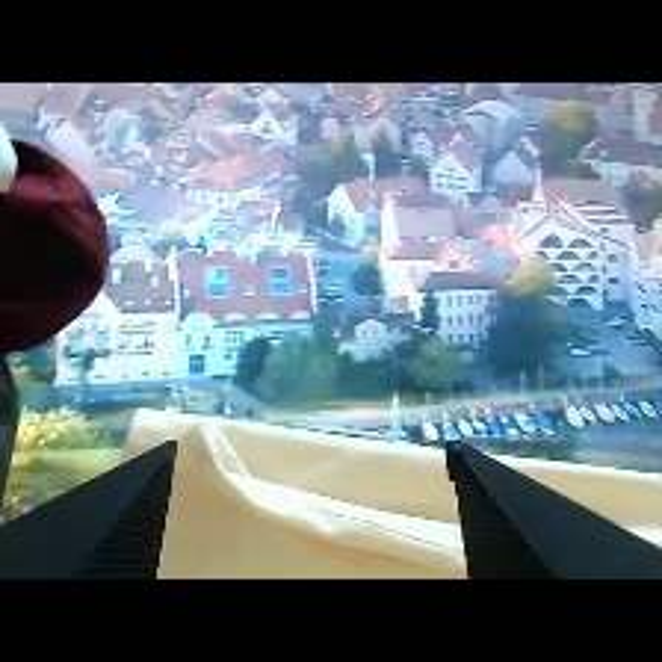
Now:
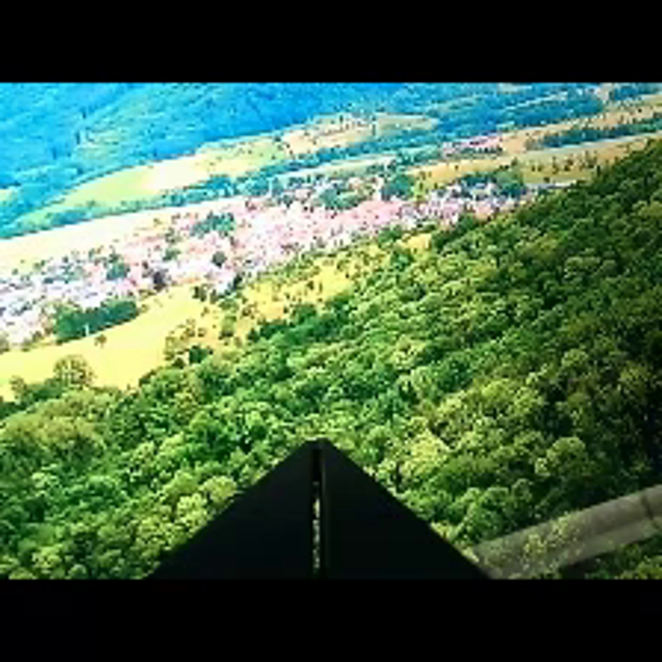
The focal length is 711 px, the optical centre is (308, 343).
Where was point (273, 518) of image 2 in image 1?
on the gripper
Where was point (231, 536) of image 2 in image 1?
on the gripper
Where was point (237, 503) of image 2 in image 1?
on the gripper
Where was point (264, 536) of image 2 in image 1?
on the gripper
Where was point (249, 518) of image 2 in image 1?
on the gripper
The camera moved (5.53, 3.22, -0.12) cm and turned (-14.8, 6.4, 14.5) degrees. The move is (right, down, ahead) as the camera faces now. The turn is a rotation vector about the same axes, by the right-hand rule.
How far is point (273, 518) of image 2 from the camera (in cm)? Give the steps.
Same point in image 1: it moves with the camera, so can't triangulate
Depth ≈ 11.3 cm
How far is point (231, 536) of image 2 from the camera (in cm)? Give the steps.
Same point in image 1: it moves with the camera, so can't triangulate
Depth ≈ 10.5 cm
